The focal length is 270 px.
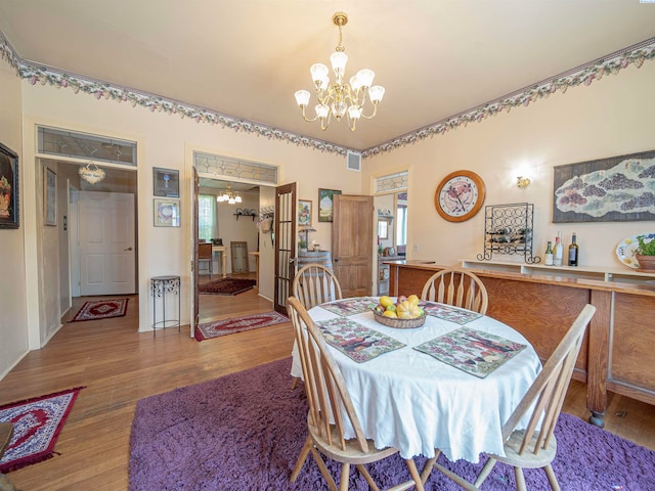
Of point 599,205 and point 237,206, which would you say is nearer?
point 599,205

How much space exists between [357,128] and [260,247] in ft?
9.70

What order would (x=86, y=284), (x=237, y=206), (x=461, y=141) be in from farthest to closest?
(x=237, y=206) > (x=86, y=284) > (x=461, y=141)

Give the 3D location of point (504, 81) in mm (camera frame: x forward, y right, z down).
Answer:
(2875, 1885, -1754)

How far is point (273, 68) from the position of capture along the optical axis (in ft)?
8.73

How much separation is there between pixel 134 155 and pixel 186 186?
24.9 inches

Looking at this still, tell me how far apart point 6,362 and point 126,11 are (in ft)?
9.85

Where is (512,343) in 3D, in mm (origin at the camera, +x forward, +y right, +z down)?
(1261, 865, 458)

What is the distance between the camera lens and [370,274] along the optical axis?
4.88 m

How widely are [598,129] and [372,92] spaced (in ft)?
7.56

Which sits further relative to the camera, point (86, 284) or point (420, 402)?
point (86, 284)

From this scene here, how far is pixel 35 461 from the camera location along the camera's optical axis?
1439 millimetres

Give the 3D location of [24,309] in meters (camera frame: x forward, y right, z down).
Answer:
(2.62, -2.96, 0.62)

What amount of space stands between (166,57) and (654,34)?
13.7 ft

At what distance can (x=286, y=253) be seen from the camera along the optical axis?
13.7 ft

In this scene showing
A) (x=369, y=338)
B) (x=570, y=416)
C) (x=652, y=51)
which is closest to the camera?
(x=369, y=338)

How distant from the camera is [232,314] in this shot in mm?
4047

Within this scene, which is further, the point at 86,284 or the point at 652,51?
the point at 86,284

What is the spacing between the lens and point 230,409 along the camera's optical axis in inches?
73.9

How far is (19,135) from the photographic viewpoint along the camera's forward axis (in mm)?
2602

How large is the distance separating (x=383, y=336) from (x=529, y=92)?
3325 mm

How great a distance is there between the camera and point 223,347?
290 cm

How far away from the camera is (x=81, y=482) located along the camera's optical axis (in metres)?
1.34
